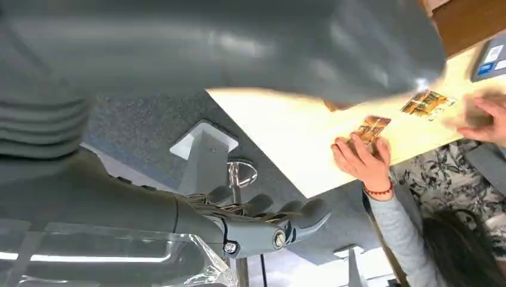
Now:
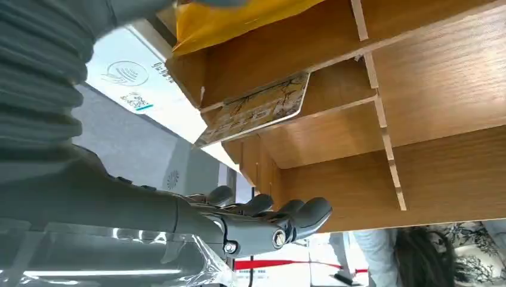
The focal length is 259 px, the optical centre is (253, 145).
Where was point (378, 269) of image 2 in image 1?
[414, 261]
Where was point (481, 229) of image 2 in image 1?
[503, 198]
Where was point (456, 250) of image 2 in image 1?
[487, 223]
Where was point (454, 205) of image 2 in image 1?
[480, 31]
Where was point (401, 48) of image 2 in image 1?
out of view
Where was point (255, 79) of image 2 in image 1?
out of view
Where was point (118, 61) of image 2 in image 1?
out of view
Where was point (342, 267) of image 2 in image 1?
out of view
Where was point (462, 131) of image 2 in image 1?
out of view
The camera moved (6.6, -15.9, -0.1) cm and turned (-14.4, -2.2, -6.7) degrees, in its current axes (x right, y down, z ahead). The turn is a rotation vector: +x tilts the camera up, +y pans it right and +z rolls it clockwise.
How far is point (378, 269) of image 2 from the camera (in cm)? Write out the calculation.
Same point in image 1: (414, 261)
Lens distortion: small
Corrected for the turn = (414, 261) rotated by (14.4, 2.2, 6.7) degrees = (404, 208)
Disparity in y = 208 - 269 = -61 px
Pixels from centre = 208 - 145 = 63 px
Depth = (focal length × move down - pixels from centre × move ahead) / disparity = (259 × (-15.9) - 63 × (-0.1)) / (-61) = (-4118.1 - (-6.3)) / (-61) = -4111.8 / (-61) = 67.4 cm
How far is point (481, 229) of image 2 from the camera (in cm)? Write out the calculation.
Same point in image 1: (503, 198)
Lens distortion: small
Corrected for the turn = (503, 198) rotated by (14.4, 2.2, 6.7) degrees = (510, 162)
Disparity in y = 162 - 229 = -67 px
Pixels from centre = 162 - 145 = 17 px
Depth = (focal length × move down - pixels from centre × move ahead) / disparity = (259 × (-15.9) - 17 × (-0.1)) / (-67) = (-4118.1 - (-1.7)) / (-67) = -4116.4 / (-67) = 61.4 cm
